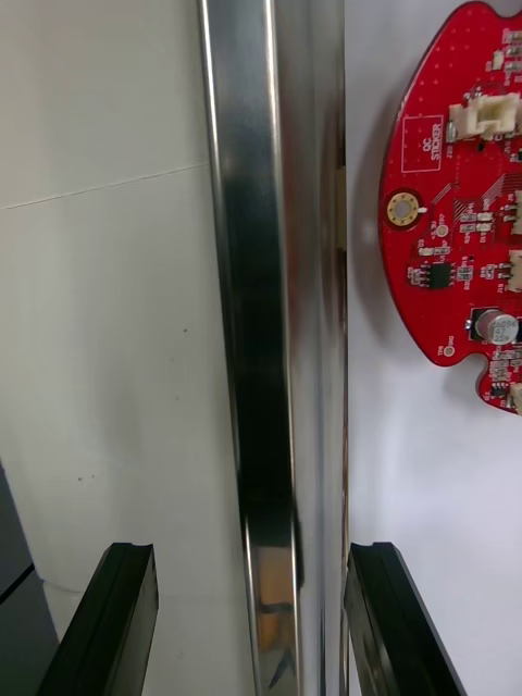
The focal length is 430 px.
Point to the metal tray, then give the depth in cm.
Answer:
(257, 326), 7.4 cm

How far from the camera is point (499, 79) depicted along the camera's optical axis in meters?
0.074

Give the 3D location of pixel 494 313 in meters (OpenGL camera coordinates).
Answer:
(0.047, 0.007, -0.083)

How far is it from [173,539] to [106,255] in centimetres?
8.8

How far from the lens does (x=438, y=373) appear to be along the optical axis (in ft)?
0.341

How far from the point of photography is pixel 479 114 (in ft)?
0.234

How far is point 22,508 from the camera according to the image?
0.459ft

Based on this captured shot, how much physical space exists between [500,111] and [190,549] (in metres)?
0.135

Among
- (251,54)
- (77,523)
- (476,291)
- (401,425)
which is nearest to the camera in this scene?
(251,54)

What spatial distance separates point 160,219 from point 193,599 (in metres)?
0.121

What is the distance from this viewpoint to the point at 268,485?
0.084 m

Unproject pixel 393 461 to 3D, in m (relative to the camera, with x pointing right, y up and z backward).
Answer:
(0.037, -0.030, -0.113)

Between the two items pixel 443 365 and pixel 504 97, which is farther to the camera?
pixel 443 365

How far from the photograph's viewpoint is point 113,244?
105 mm

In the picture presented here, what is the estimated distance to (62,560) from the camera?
14.5 cm

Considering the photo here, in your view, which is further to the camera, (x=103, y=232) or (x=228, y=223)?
(x=103, y=232)

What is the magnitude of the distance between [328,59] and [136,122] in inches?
1.71

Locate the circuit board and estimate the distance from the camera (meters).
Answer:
(468, 207), 0.080 meters

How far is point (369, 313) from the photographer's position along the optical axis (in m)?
0.102
